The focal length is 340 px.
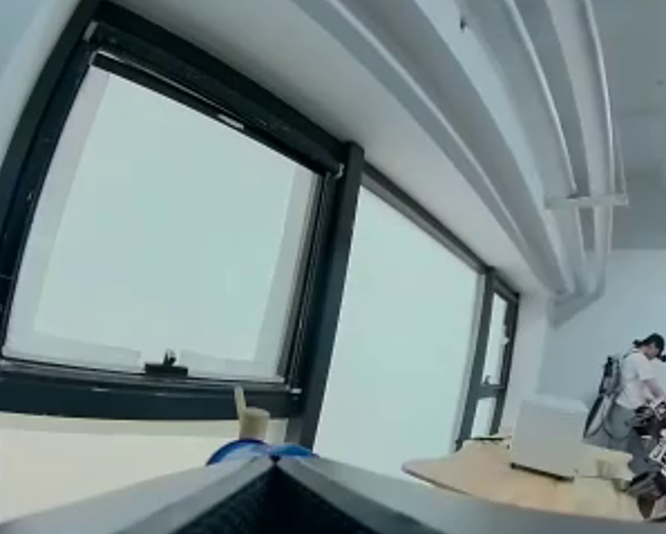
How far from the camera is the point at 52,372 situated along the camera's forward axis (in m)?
0.527

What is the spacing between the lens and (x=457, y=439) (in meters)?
2.267

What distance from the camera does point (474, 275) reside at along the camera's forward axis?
2.438 m

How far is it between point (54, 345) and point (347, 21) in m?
1.065

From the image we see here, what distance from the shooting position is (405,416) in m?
1.666

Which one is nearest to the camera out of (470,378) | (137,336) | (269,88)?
(137,336)

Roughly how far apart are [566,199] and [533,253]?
2.593ft

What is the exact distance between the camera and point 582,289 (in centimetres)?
341.2

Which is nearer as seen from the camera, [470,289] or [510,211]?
[510,211]

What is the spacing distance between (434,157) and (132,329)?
112.5 cm

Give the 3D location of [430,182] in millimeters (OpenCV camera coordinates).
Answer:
(409, -355, 1400)

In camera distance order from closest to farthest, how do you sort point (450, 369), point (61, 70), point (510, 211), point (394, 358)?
point (61, 70) < point (394, 358) < point (510, 211) < point (450, 369)

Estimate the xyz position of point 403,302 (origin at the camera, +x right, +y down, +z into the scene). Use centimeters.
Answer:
(33.8, 16.8, 161.2)

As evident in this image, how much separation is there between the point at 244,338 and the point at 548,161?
151.3 centimetres

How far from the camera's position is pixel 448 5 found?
2.620ft

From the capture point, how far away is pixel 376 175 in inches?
54.23

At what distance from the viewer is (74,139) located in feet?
2.013

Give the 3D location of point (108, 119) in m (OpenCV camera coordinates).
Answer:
(-0.527, -0.370, 0.670)

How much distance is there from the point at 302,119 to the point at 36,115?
2.518 ft

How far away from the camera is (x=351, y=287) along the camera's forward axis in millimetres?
1304

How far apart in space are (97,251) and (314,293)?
64.9 cm

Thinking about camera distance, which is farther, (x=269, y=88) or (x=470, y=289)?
(x=470, y=289)

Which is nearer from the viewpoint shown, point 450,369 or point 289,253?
point 289,253
